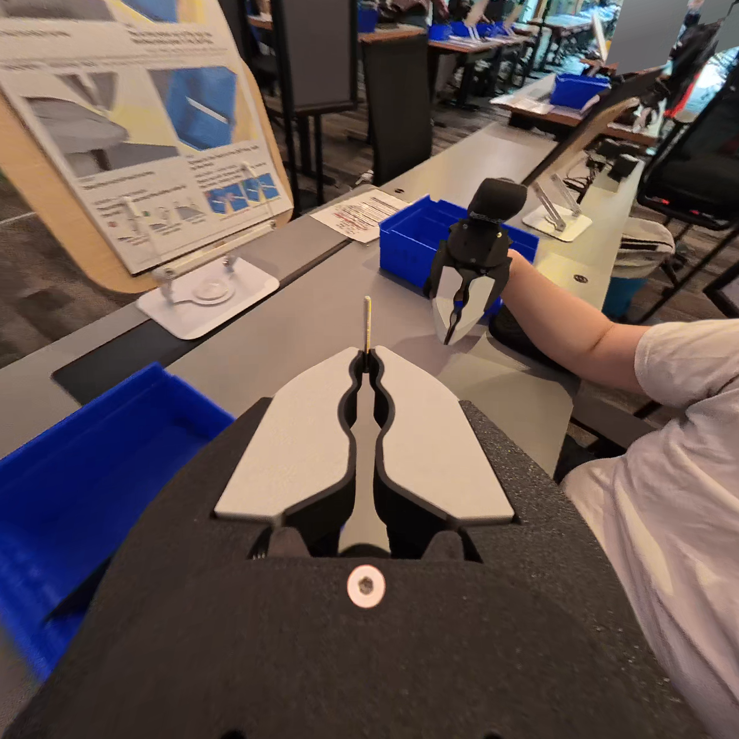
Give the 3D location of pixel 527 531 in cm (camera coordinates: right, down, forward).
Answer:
(3.2, 3.2, 6.2)

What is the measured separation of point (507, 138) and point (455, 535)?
6.545ft

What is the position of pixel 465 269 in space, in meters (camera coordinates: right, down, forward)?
(0.117, -0.123, 0.379)

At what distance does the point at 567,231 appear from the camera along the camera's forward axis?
38.46 inches

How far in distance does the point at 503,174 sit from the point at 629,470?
1.219 meters

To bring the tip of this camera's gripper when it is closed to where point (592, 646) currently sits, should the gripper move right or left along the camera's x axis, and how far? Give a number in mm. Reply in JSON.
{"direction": "right", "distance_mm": 32}

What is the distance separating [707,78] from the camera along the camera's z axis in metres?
3.634

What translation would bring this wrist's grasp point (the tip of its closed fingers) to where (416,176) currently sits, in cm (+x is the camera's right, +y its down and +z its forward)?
(17.3, -70.5, 100.0)

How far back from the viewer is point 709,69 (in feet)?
11.799

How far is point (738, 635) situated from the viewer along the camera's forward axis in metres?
0.285

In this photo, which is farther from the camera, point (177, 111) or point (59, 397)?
point (59, 397)

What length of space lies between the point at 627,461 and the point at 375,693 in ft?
1.765

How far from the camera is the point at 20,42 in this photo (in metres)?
0.293

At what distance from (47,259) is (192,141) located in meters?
2.040

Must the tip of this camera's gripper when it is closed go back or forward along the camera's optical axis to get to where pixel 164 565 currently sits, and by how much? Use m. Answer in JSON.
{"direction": "back", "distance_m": 0.089}

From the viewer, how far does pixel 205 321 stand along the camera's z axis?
558mm

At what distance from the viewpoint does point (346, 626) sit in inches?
1.77

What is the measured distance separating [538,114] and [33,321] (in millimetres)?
2617

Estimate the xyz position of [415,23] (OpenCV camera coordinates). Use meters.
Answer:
(0.446, -3.327, 2.983)

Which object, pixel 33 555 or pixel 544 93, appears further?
pixel 544 93

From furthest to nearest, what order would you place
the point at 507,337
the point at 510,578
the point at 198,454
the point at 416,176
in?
the point at 416,176 > the point at 507,337 > the point at 198,454 > the point at 510,578

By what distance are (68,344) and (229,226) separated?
0.329 meters

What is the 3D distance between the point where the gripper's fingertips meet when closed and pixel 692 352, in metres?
0.470

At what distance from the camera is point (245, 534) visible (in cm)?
6.0

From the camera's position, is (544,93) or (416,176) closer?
(416,176)

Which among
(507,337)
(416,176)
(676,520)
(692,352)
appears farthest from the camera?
(416,176)

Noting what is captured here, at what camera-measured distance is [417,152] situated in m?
1.442
